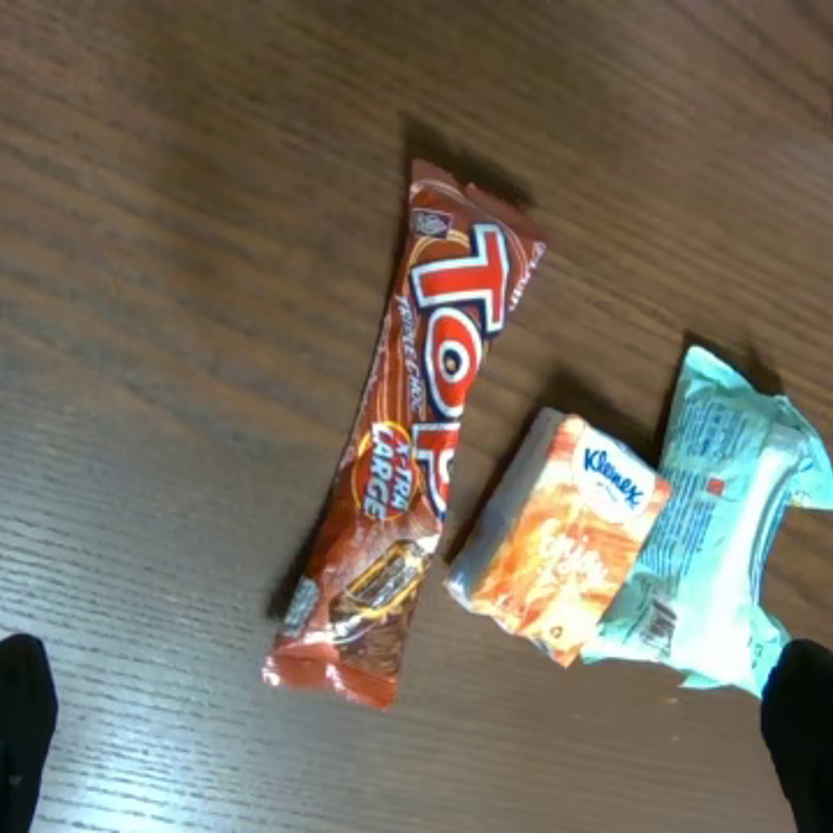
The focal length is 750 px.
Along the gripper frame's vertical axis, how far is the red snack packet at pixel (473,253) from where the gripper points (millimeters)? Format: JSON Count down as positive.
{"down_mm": -17}

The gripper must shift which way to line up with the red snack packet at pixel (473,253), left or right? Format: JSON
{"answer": "right"}

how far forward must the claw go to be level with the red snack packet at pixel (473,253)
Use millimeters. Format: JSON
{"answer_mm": 155}

